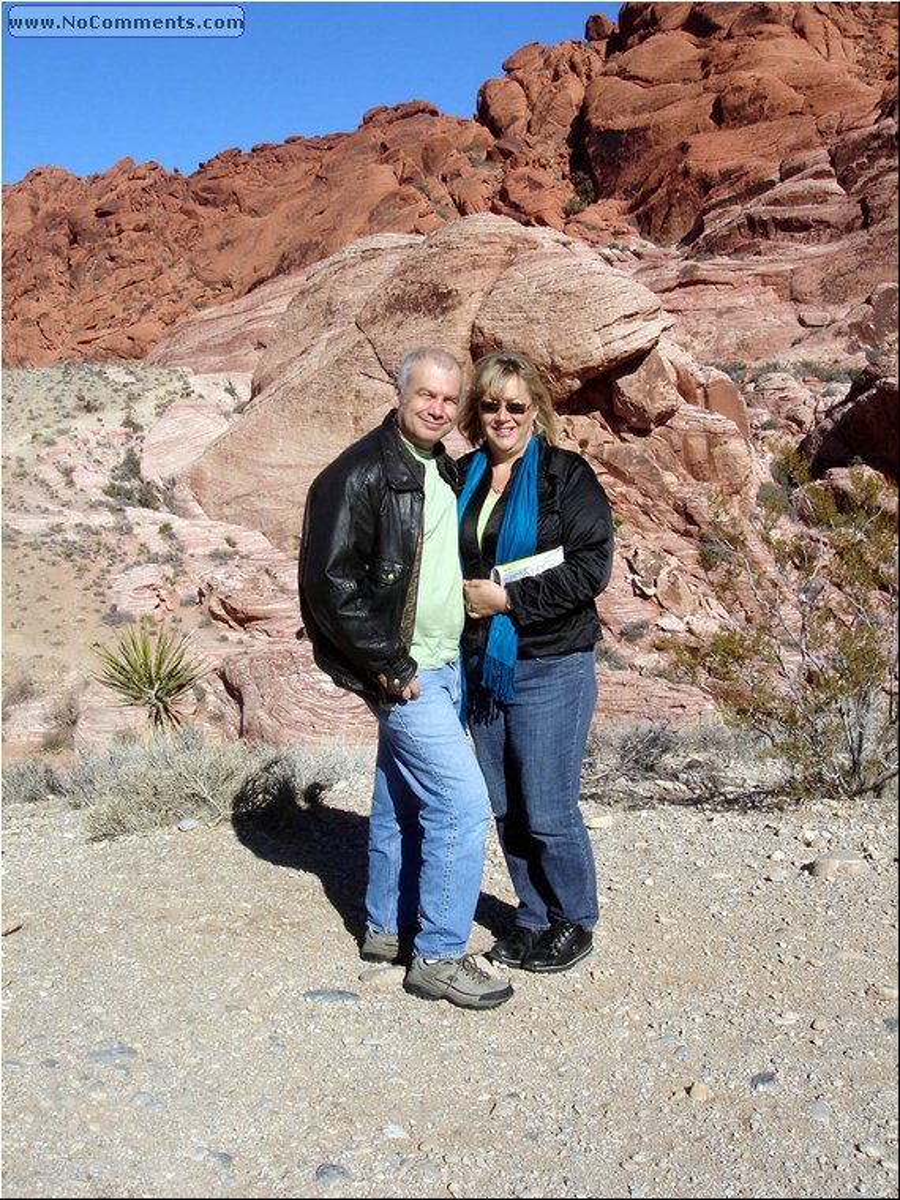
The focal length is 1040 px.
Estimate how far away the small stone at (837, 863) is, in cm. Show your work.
Endpoints: (807, 869), (866, 860)
Physical span: about 24.8 cm
Span in pixels = sqrt((866 - 807)^2 + (869 - 860)^2) = 60 px
Distance = focal length * physical span / span in pixels = 1040 * 24.8 / 60 = 429.9 cm
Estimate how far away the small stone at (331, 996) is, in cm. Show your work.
Endpoints: (303, 996), (360, 996)
Physical span: about 19.5 cm
Span in pixels = 360 - 303 = 57 px
Distance = focal length * physical span / span in pixels = 1040 * 19.5 / 57 = 355.8 cm
